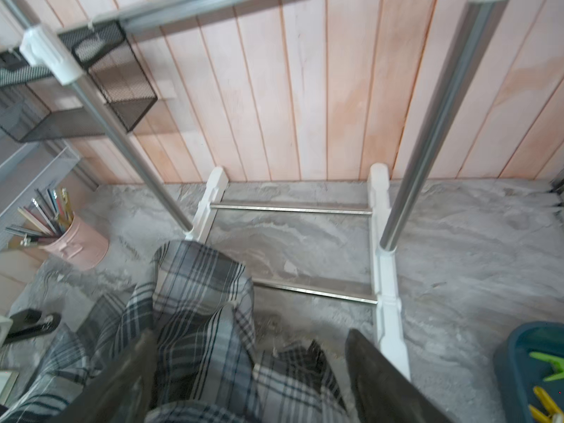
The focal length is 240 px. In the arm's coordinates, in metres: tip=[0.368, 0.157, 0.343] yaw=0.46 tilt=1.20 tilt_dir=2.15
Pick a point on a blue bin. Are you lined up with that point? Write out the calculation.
Blue bin: at (513, 352)
Going straight down, the gripper lands at: (315, 406)
Offset right in the picture ≈ 0.231 m
Offset up in the picture ≈ 0.042 m
Picture right, in the arm's axes = (cos(yaw), sin(yaw)) = (cos(0.46), sin(0.46)) = (0.896, 0.444)
Picture up, in the arm's axes = (-sin(yaw), cos(yaw)) = (-0.444, 0.896)
Move = offset right * picture right + offset up * picture up = 0.231 * (0.896, 0.444) + 0.042 * (-0.444, 0.896) = (0.188, 0.140) m
Target = tip + move = (0.368, 0.157) + (0.188, 0.140) = (0.556, 0.297) m
Distance to move = sqrt(0.188^2 + 0.140^2) = 0.234 m
Lined up (within 0.02 m)? 0.234 >= 0.02, so no
